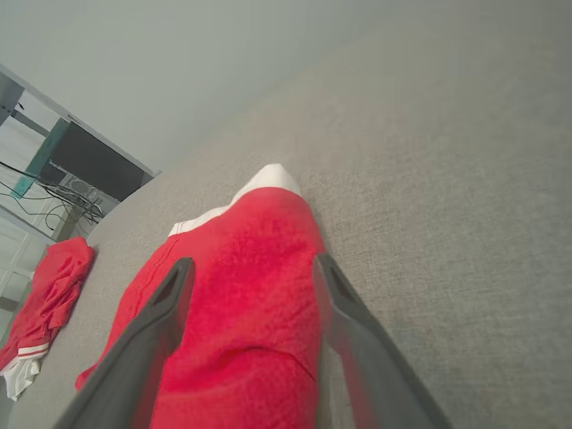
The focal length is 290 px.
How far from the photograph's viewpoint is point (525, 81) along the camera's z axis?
165 mm

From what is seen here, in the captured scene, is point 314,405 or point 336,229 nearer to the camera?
point 314,405

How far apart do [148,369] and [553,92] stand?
20.4 centimetres

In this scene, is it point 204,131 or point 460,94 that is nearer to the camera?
point 460,94

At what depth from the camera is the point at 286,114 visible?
11.96 inches

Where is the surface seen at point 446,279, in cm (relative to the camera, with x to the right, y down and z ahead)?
(6.9, 2.8, 13.4)

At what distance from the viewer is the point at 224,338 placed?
13.8 cm

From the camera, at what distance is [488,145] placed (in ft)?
0.512

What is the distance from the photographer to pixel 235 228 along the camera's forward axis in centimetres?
17.0

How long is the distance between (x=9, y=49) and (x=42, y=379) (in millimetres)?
706

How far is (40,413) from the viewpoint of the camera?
12.10 inches

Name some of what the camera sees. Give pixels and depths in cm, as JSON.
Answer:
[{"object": "garment", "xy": [251, 309], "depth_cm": 14.4}]

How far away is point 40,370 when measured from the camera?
0.367m

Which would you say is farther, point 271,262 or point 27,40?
point 27,40

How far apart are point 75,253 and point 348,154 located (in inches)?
18.23

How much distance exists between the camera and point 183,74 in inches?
25.55

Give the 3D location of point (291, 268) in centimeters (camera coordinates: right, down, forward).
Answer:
(0.3, 2.9, 15.4)

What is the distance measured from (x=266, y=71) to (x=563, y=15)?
21.48 inches
